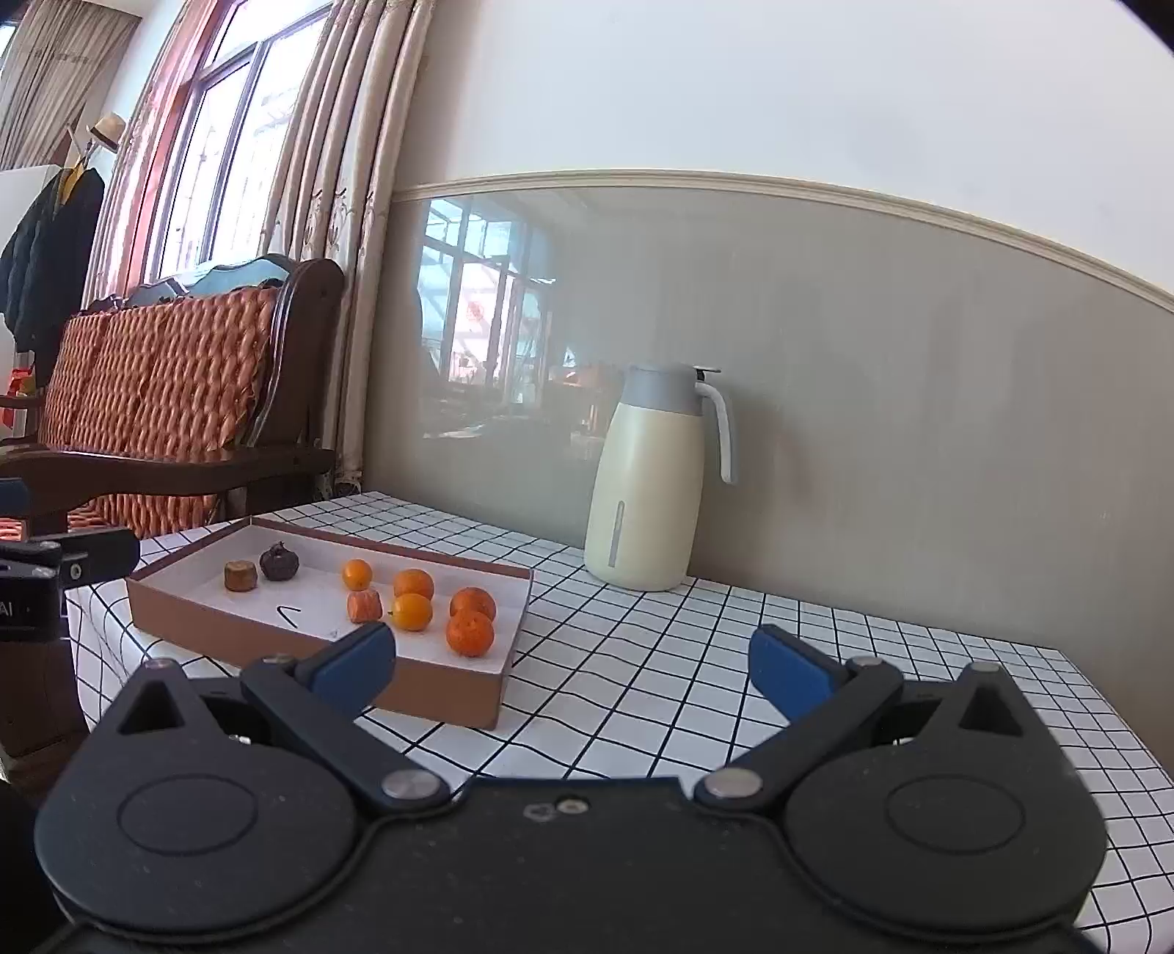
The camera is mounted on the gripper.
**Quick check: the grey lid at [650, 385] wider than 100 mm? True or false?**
false

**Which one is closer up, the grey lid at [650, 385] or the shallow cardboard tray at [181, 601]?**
It looks like the shallow cardboard tray is nearer.

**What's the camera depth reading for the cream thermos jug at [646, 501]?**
637 mm, roughly.

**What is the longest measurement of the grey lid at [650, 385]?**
Around 88 mm, longest side.

